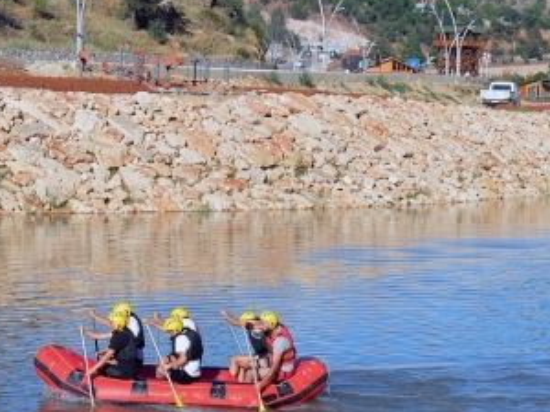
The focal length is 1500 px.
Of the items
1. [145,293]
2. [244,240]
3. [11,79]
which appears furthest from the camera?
[11,79]

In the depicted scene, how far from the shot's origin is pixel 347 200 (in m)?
48.9

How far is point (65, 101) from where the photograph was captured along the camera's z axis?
1919 inches

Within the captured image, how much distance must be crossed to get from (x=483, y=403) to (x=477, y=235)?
21251mm

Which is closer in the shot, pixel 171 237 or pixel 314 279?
pixel 314 279

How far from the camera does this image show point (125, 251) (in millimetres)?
34782

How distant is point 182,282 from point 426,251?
8.50m

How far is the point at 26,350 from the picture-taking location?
909 inches

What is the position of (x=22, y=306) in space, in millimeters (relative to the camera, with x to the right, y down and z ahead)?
(-4580, 1832, 27082)

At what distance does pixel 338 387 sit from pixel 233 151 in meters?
28.8

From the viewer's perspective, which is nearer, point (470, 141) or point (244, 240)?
point (244, 240)

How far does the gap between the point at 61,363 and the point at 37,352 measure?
5.83 ft

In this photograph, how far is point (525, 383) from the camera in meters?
20.9

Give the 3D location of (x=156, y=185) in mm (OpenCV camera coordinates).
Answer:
(-3606, -615, 45553)

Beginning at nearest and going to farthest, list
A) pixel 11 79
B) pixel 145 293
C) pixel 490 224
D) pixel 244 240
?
pixel 145 293
pixel 244 240
pixel 490 224
pixel 11 79

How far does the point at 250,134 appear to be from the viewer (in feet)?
165

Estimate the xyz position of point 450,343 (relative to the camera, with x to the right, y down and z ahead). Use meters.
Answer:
(2.78, 2.18, 23.77)

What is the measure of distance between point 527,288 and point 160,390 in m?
12.9

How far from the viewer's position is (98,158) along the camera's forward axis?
45.8m

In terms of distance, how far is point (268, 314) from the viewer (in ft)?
63.4

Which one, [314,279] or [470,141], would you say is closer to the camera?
[314,279]

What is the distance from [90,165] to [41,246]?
10.1m

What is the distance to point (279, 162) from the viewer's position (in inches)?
1944
